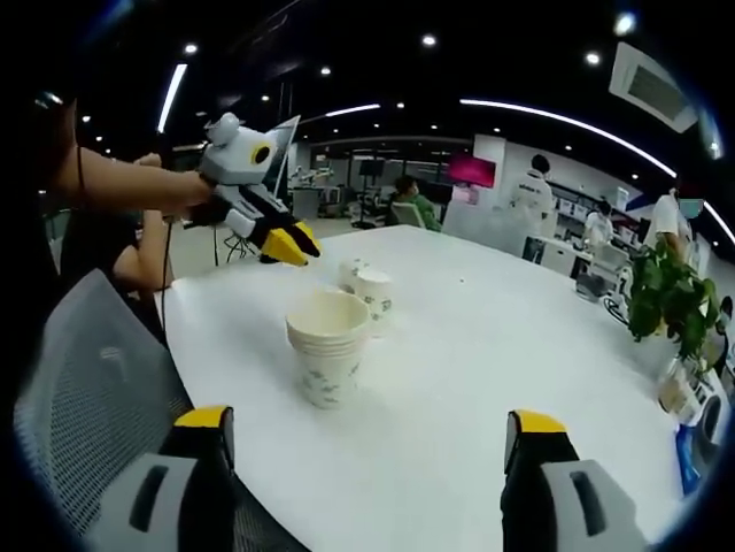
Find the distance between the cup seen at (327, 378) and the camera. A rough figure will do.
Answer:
Roughly 21 centimeters.
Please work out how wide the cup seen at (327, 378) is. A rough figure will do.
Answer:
6 centimeters or so.
